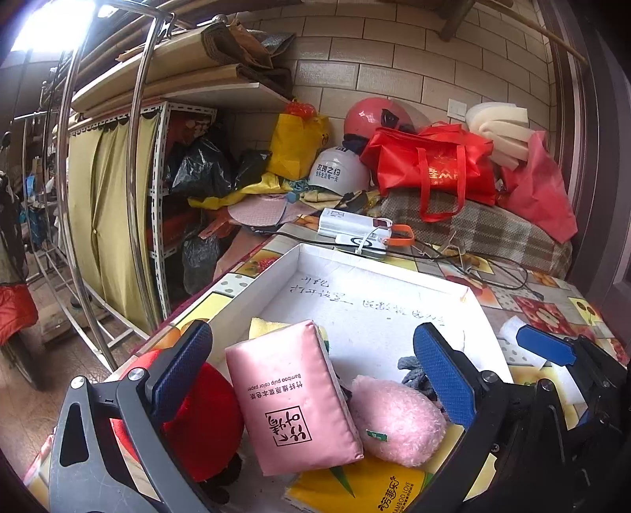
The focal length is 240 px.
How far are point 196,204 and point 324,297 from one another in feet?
2.621

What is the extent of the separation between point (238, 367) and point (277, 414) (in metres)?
0.029

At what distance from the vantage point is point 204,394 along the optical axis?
0.283 feet

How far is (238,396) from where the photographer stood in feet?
0.315

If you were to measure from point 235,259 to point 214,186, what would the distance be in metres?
0.257

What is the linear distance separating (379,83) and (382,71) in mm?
61

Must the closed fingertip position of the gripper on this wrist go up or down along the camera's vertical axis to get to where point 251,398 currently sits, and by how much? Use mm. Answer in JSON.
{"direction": "down", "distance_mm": 28}

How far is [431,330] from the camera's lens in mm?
97

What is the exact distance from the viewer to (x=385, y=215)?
662 mm

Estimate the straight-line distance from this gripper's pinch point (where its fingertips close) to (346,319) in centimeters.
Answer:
13.1

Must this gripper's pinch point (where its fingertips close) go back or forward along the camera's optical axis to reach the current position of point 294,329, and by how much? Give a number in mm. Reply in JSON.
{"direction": "back", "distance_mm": 26}

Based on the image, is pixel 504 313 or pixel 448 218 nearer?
pixel 504 313

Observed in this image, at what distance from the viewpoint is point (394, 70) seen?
2.420ft

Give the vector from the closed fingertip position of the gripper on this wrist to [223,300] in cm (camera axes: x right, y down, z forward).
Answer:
(-9.8, 1.1, 12.0)

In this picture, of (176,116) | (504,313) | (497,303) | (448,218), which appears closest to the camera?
(504,313)

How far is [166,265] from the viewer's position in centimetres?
84.5

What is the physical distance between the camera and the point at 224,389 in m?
0.096

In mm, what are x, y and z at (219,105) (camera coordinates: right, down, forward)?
(-363, -595, 759)

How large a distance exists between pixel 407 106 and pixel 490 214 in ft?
1.522

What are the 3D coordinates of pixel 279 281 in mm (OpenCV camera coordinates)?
(-38, 27, 280)

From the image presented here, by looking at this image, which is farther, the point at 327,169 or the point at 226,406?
the point at 327,169

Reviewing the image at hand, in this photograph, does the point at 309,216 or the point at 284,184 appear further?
the point at 284,184

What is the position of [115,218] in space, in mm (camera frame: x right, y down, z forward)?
(-843, -169, 779)

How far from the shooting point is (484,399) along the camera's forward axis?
53 mm

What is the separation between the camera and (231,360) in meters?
0.105

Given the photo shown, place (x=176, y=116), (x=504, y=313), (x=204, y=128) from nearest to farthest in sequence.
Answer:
(x=504, y=313) → (x=176, y=116) → (x=204, y=128)

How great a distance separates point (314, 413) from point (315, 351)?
0.027 meters
